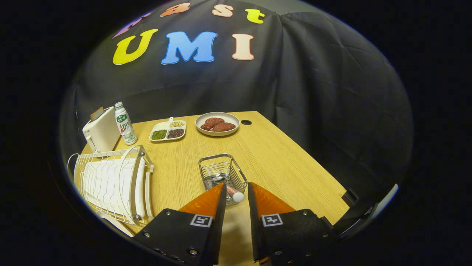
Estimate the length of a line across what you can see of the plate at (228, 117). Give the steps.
Actual size ≈ 19.7 cm
Edge pixels: (195, 124), (239, 124)
Size in the image = 239 - 195 = 44 px
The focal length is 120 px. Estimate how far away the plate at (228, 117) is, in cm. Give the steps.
Distance from the camera = focal length × actual size / size in the image = 120 × 19.7 / 44 = 53.7 cm
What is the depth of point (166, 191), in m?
0.229
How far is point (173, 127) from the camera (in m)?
0.471
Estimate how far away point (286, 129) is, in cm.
97.4
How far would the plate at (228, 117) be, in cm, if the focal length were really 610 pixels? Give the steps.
Distance from the camera = focal length × actual size / size in the image = 610 × 19.7 / 44 = 273.1 cm
